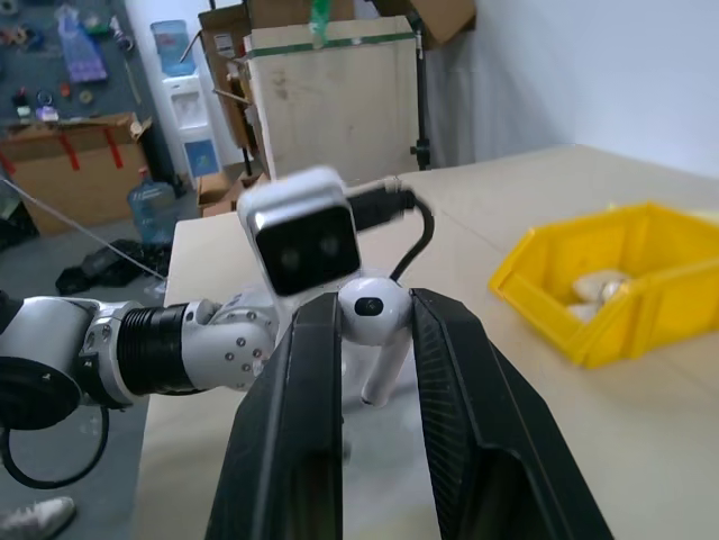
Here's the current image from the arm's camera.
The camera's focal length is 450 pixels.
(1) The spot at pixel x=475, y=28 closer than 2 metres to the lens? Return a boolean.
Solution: True
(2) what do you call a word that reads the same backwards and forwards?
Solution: it's called a palindrome, like "level".
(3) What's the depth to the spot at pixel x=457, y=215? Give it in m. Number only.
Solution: 0.629
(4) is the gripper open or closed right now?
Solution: closed on an earbud
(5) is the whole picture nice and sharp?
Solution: no, parts of it are blurry, like the yellow bin and the background.
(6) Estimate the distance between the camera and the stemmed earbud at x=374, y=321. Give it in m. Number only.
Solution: 0.098
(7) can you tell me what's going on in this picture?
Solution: a black gripper holds a white earbud over a pale table, with a robot arm, a yellow bin and a cluttered workshop around it.
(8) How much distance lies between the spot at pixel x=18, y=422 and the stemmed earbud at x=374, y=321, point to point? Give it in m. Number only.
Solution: 0.259
